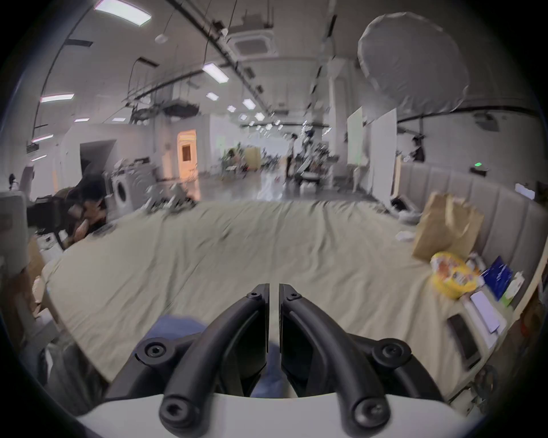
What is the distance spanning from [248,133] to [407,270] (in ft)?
25.664

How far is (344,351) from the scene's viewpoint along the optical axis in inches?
1.69

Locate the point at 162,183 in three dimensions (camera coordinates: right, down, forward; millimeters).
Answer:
(-4566, -1482, 5569)

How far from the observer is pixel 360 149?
129.65 inches

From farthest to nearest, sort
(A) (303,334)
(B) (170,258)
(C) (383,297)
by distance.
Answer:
(B) (170,258) → (C) (383,297) → (A) (303,334)

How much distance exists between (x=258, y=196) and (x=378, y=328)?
3372mm

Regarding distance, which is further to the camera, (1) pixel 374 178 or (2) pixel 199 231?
(1) pixel 374 178

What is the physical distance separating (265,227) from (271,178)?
202.68 inches

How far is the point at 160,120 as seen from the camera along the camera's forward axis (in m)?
5.196

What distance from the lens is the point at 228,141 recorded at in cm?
686.3

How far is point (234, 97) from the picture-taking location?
5.830m

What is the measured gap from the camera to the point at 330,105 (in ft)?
16.422

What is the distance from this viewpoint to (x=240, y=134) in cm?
683.4

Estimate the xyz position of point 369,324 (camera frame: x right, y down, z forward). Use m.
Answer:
(0.191, 0.211, 0.245)

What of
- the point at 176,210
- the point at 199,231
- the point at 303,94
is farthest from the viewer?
the point at 303,94

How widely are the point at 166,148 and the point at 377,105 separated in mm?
9454

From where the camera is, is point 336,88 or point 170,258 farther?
point 336,88

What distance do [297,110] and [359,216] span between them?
7540 mm

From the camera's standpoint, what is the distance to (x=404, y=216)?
0.694 metres

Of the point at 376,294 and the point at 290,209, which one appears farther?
the point at 290,209

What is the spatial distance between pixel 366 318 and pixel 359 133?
4178 millimetres

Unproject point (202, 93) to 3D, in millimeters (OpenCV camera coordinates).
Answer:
(-3145, -5562, 5267)

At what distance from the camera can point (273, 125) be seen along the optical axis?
6555 millimetres
